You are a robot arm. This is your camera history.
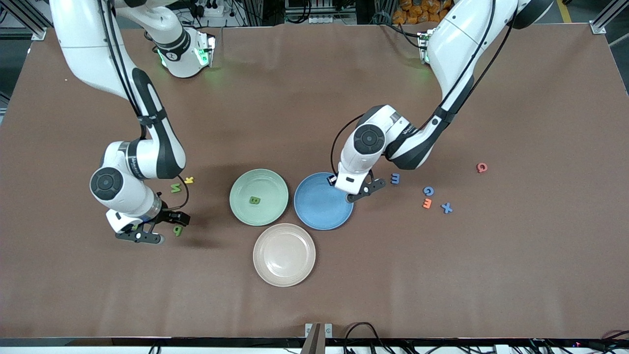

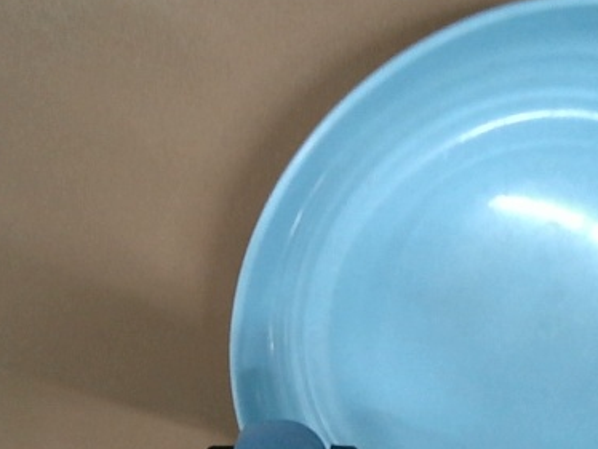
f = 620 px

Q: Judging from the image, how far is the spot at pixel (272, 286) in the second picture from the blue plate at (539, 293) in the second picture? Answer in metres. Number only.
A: 0.085
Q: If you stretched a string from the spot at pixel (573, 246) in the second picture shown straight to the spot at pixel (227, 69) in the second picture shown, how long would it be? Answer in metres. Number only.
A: 0.119
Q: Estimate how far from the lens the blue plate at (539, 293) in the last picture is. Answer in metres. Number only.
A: 0.193
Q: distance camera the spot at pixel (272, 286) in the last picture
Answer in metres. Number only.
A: 0.178
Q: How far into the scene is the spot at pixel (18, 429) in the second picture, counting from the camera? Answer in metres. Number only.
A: 0.203
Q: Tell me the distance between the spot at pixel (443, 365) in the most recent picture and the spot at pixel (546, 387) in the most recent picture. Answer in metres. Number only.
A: 0.036
